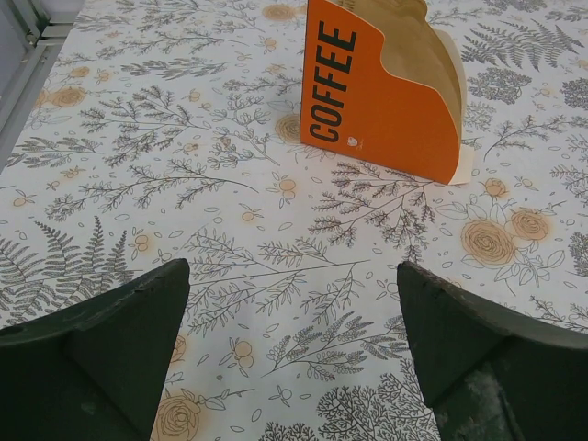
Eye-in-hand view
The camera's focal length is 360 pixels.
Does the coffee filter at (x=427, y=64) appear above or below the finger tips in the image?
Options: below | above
above
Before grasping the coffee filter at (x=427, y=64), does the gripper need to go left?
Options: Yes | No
No
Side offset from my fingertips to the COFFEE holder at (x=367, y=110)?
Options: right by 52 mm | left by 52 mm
right by 52 mm
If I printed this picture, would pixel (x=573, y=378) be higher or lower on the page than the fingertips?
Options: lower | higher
lower
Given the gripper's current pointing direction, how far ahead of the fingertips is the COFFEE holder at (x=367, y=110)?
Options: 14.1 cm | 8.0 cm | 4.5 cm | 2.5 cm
14.1 cm
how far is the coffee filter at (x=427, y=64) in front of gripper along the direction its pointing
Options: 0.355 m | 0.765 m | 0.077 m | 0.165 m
0.165 m
